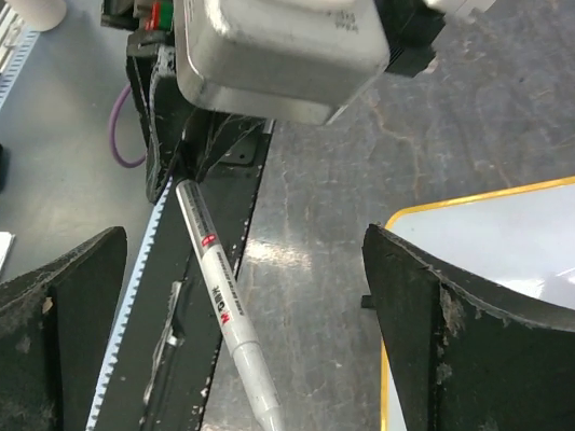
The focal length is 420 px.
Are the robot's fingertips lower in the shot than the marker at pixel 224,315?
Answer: no
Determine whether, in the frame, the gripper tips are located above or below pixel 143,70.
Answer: below
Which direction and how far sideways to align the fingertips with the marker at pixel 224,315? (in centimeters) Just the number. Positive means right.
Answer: -0.7
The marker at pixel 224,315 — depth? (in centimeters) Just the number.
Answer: 14.8
